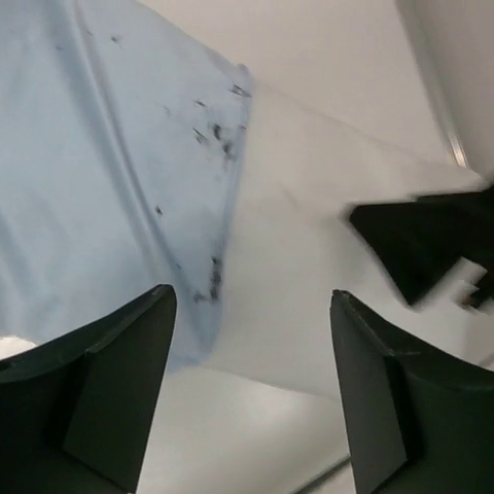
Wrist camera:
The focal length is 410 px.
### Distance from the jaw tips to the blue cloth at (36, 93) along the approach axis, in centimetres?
About 19.2 cm.

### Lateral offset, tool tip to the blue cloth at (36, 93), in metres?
Left: 0.164 m.

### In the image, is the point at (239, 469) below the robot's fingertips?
Yes.

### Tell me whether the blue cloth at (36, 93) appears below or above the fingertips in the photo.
Above.

